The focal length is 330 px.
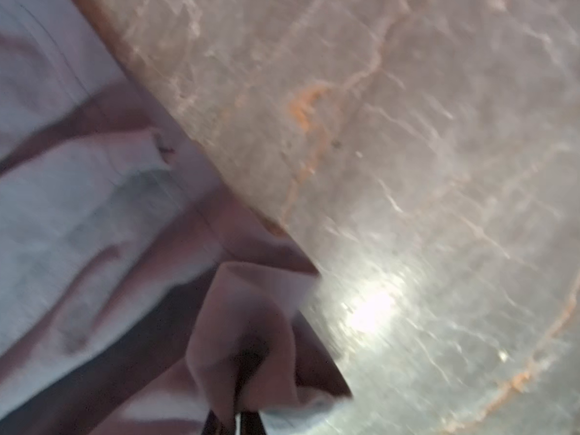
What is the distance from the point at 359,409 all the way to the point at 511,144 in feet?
0.413

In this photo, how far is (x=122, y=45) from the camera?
0.441 ft

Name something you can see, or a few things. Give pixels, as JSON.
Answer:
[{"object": "hem", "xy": [247, 325]}]

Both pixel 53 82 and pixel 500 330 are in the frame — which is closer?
pixel 53 82

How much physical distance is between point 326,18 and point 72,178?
120 mm

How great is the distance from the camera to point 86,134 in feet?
0.419

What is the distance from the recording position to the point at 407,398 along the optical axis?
16.1 centimetres

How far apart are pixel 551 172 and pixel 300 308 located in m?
0.115

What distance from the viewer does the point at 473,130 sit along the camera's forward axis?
15.4 centimetres

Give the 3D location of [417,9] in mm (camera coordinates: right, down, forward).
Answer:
(48, -77, 147)

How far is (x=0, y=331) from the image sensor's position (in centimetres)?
12.5

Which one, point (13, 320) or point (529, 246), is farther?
point (529, 246)

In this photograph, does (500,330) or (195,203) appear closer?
(195,203)

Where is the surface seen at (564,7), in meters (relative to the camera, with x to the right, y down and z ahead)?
(0.103, -0.074, 0.153)

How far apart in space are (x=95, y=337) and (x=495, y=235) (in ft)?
0.585

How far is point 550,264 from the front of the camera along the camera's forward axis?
16.2 cm

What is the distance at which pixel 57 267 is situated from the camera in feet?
0.418

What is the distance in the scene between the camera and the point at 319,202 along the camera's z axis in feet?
0.490
